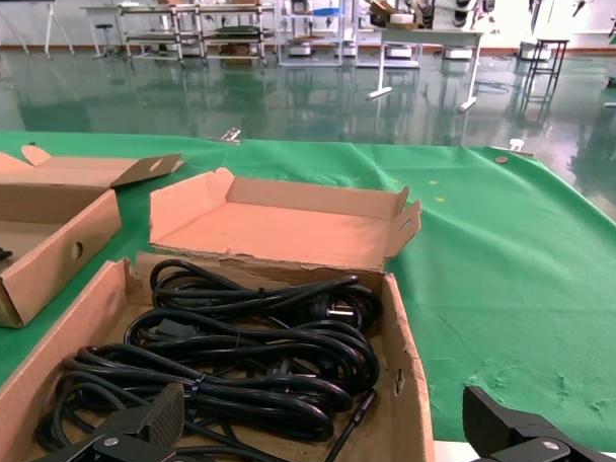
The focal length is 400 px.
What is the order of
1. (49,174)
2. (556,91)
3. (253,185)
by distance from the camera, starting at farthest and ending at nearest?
(556,91) > (49,174) > (253,185)

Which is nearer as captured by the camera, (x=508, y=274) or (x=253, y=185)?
(x=508, y=274)

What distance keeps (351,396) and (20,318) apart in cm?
28.8

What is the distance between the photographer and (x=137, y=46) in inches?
211.35

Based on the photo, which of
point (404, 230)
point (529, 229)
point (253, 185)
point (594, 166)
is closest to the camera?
point (404, 230)

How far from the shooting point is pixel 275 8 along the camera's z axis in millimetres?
4562

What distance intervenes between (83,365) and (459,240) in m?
0.377

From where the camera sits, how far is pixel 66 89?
4.058 metres

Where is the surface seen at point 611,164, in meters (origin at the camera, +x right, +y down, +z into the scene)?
(1.758, -0.385, 2.262)

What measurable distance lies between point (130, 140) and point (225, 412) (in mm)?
655

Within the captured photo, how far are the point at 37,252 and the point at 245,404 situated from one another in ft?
0.818

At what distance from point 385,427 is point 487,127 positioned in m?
2.952

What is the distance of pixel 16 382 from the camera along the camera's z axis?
0.235 m

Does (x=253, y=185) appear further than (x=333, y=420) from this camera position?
Yes

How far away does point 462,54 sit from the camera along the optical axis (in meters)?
4.257

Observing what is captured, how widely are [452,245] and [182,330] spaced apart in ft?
0.964

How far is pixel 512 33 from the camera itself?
14.262 feet

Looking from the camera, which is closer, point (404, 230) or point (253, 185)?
point (404, 230)

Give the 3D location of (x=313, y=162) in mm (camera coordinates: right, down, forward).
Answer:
(9, -110, 643)

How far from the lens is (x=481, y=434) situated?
0.125 meters

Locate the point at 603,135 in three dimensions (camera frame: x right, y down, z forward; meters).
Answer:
(2.006, -0.651, 2.653)

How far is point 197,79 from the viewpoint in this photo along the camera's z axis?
4216 millimetres

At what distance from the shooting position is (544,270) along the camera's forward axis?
0.398m
